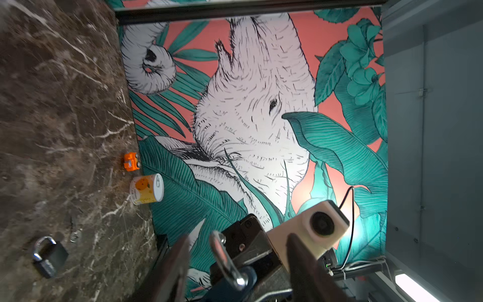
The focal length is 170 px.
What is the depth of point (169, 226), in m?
0.66
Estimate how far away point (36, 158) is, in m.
0.24
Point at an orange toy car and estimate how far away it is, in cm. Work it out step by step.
Position in the image: (131, 164)
Edge pixels: (129, 153), (133, 170)
Apparent span = √((133 - 129)² + (170 - 153)²) = 17 px
Actual span ≈ 4.5 cm
Depth = focal length · actual span / apparent span = 170 · 4.5 / 17 = 45.0 cm
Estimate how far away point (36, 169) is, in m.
0.24
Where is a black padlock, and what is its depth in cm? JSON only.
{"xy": [49, 256], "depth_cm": 22.8}
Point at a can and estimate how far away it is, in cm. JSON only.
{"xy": [146, 190], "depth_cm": 45.7}
